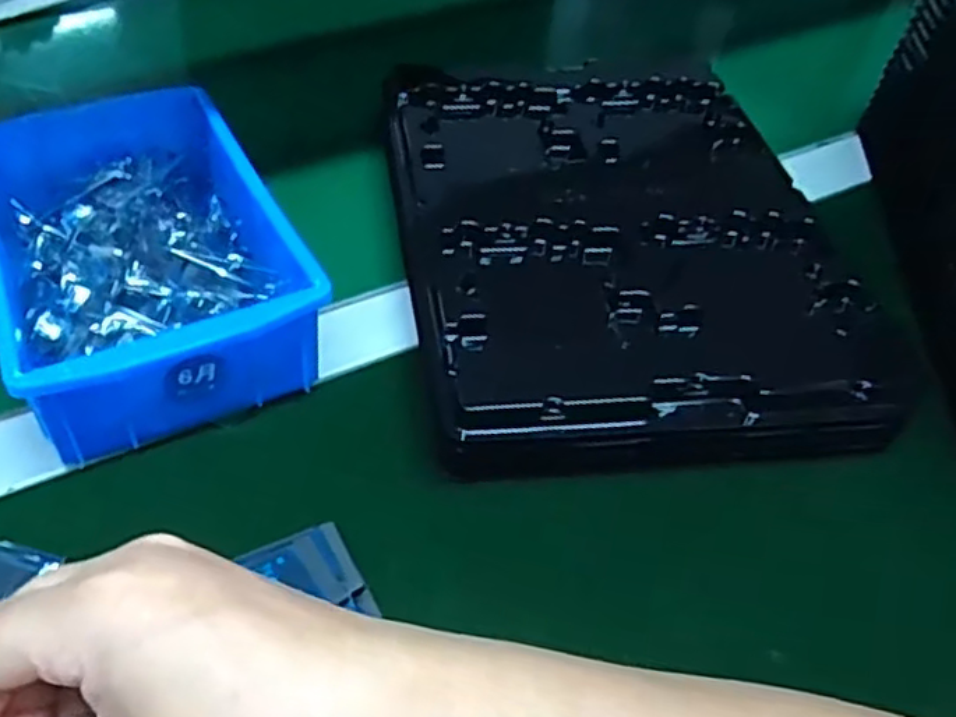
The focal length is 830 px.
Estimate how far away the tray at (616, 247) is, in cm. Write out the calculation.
Edges: (415, 323), (896, 327)
Real span ≈ 25.8 cm
Apparent span = sqrt((896 - 415)^2 + (327 - 323)^2) = 481 px
Depth = focal length * real span / apparent span = 830 * 25.8 / 481 = 44.5 cm
